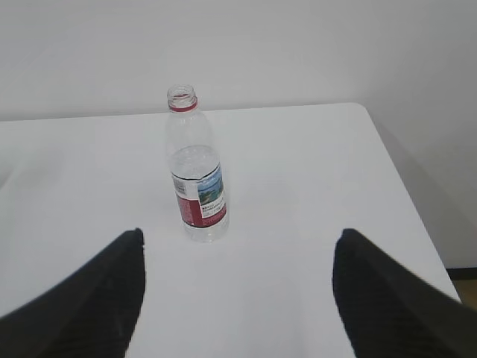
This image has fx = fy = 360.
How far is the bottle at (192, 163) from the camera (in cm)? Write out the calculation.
Real size ≈ 5.8 cm
Endpoints: (169, 169), (218, 157)
Apparent size = sqrt((218 - 169)^2 + (169 - 157)^2) = 50 px
Distance from the camera = focal length * real size / apparent size = 360 * 5.8 / 50 = 41.8 cm
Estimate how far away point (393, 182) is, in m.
0.55
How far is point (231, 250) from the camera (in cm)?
47.5
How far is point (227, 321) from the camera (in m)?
0.41
